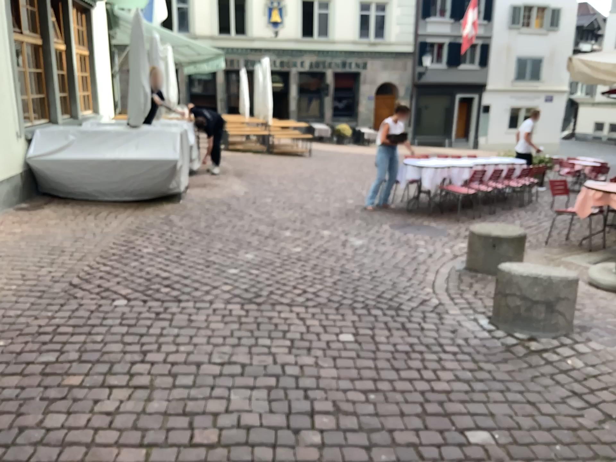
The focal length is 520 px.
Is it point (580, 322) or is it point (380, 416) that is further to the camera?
point (580, 322)

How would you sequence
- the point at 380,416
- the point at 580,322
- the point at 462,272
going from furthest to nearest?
the point at 462,272 > the point at 580,322 > the point at 380,416

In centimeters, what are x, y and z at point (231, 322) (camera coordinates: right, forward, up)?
(-46, 328, -58)

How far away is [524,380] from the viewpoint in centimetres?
273

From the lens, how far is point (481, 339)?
127 inches

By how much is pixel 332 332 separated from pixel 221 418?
3.76 ft

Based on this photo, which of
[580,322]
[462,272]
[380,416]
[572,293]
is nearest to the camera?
[380,416]

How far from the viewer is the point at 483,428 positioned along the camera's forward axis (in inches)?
89.6

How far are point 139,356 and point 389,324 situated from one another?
5.22 feet

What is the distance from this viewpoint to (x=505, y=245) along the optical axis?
469cm

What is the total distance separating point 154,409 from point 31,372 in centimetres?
74

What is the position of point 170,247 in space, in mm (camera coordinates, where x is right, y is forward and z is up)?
(-1244, 4867, -156)

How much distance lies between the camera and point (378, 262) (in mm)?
4898

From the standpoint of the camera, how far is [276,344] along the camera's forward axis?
9.92ft

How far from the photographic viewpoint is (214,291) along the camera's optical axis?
382cm

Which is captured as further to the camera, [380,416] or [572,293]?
[572,293]

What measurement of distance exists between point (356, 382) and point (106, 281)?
2178 mm

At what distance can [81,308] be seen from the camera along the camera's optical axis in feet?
11.0

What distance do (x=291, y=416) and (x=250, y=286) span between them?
175 cm

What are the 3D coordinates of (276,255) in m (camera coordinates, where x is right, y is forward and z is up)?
(-0.25, 4.86, -0.22)

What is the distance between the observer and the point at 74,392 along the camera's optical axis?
241 centimetres

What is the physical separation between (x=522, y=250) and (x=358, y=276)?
62.0 inches

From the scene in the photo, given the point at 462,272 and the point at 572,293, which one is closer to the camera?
the point at 572,293
